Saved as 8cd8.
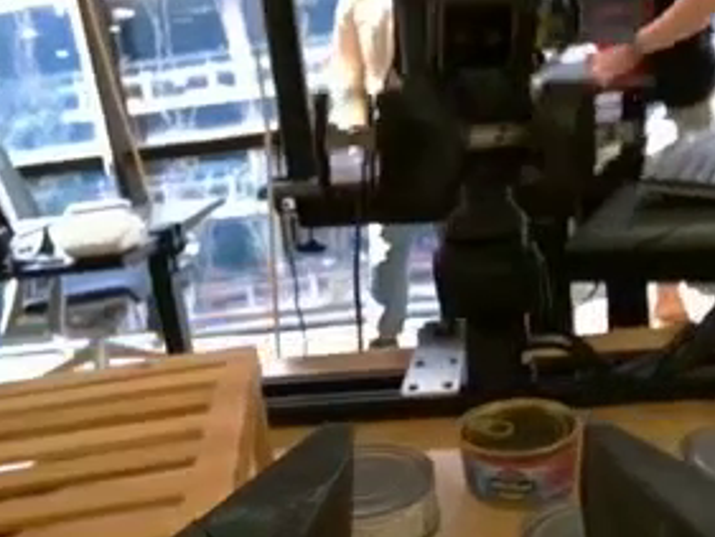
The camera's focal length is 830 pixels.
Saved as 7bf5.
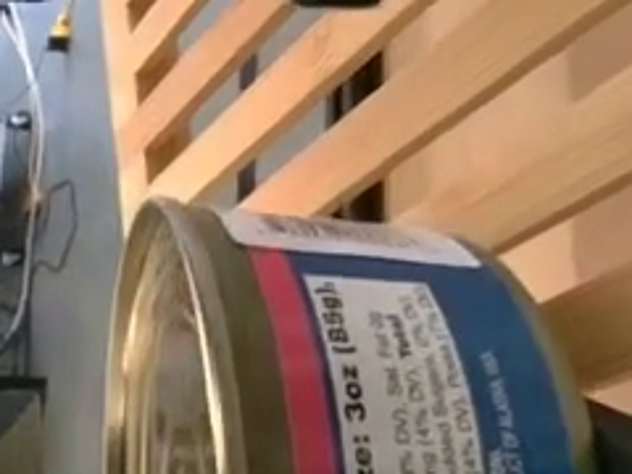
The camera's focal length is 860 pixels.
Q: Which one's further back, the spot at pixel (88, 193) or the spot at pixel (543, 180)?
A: the spot at pixel (88, 193)
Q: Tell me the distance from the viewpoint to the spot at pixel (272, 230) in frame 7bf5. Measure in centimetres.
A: 10.1 centimetres
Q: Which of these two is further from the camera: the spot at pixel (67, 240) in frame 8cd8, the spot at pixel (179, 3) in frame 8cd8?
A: the spot at pixel (179, 3) in frame 8cd8
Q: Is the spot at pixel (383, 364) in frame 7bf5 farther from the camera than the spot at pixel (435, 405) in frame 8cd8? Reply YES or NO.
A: NO
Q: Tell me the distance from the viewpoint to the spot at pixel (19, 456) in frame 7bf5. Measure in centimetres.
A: 9.0 centimetres
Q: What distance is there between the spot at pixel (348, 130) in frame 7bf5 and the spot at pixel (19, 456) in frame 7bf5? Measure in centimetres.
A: 9.8 centimetres
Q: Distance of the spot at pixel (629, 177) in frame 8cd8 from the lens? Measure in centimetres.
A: 108.3 centimetres
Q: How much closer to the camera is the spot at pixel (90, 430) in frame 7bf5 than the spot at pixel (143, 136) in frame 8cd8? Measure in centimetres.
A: 102.7 centimetres
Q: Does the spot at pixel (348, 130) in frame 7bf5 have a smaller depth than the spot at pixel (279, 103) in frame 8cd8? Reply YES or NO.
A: YES
